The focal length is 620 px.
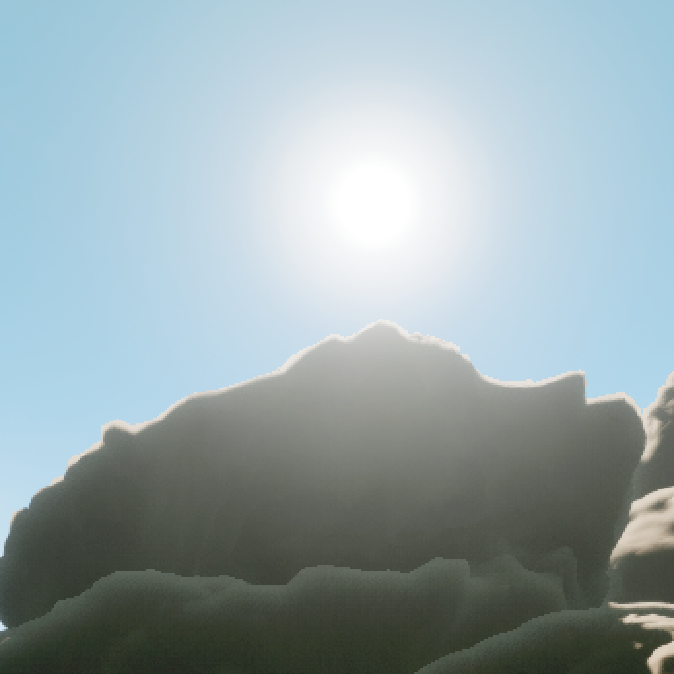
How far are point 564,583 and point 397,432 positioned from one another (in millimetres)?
13966

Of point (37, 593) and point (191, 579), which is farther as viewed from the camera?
point (37, 593)

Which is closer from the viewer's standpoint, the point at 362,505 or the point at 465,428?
the point at 362,505

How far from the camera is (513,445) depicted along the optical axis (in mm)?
44045

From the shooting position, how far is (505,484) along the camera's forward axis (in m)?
42.9

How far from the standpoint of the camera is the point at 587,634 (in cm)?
1490

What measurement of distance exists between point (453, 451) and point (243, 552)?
606 inches

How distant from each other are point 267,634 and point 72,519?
1237 inches

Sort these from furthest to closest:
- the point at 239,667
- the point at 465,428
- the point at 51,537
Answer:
the point at 51,537 → the point at 465,428 → the point at 239,667

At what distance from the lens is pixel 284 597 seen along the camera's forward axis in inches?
843

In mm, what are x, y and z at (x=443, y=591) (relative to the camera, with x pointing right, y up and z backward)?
(4345, -10443, -23883)

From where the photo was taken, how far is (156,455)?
4550 cm

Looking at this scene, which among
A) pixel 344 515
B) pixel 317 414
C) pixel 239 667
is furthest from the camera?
pixel 317 414

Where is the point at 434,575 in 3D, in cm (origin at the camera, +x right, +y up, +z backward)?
(391, -968, -2370)

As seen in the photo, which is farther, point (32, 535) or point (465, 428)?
point (32, 535)

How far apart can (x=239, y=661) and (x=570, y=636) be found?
9859 mm

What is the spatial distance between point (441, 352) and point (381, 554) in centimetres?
1652

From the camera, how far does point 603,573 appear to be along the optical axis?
42158mm

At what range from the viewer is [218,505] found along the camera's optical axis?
3841cm

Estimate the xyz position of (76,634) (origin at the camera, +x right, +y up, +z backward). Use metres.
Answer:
(-7.72, -9.15, -19.52)

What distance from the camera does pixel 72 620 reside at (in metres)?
20.0

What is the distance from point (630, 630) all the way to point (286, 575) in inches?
945

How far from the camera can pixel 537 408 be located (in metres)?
45.5
